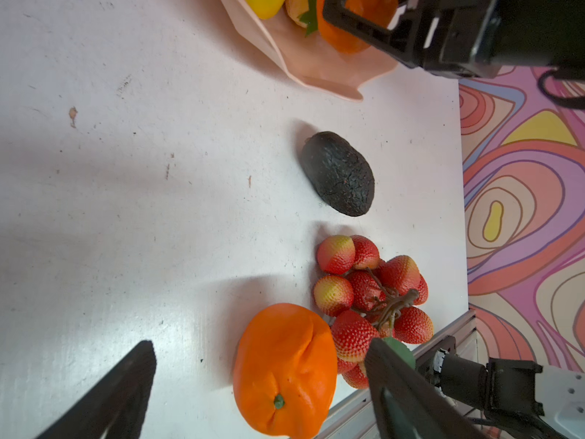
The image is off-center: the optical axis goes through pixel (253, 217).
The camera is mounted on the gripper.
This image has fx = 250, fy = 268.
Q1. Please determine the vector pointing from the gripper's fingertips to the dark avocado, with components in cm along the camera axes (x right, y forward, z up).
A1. 7.4, 13.2, 9.2

